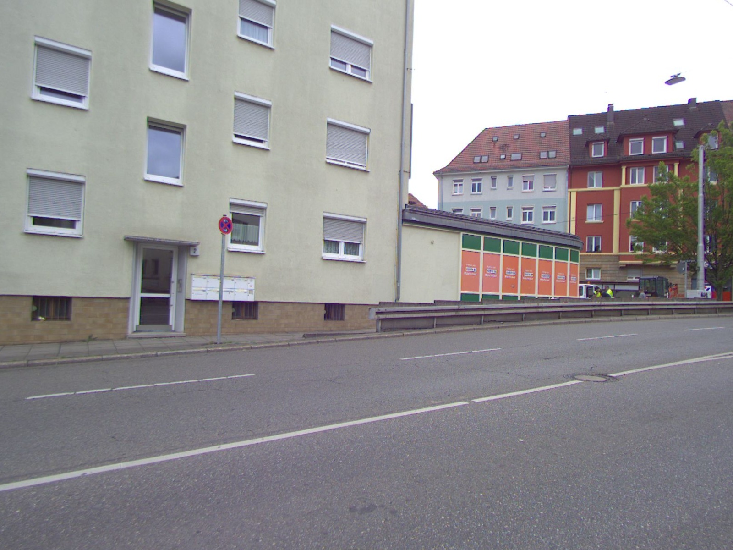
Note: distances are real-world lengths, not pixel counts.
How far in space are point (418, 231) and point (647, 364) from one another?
9.30 meters

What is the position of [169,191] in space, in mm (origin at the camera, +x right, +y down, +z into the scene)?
(-5082, -2079, 11595)

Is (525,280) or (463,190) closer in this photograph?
(525,280)

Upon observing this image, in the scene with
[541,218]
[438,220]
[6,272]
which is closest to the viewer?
[6,272]

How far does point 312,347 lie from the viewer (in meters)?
10.1

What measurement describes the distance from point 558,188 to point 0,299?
49625 mm

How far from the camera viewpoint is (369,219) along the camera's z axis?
1507 cm

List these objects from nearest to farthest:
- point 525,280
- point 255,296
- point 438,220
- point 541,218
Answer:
point 255,296
point 438,220
point 525,280
point 541,218

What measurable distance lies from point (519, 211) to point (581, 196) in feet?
20.7

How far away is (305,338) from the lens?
11.3 m

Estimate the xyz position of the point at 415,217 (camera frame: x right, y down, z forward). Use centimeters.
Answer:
(174, -196, 1596)

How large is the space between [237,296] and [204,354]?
3.51 meters

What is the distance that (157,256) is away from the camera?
51.8ft

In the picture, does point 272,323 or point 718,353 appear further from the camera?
point 272,323

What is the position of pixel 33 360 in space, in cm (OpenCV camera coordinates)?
(-614, 151, 820)

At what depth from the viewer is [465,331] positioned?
13.1 metres

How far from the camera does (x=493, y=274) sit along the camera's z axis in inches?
726

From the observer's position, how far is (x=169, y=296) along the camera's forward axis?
39.3 ft

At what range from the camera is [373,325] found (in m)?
13.0

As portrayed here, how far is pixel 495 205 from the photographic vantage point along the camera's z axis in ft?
168

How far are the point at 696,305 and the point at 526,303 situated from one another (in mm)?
13078

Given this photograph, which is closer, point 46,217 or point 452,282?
point 46,217

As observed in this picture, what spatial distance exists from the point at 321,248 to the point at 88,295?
6453 mm
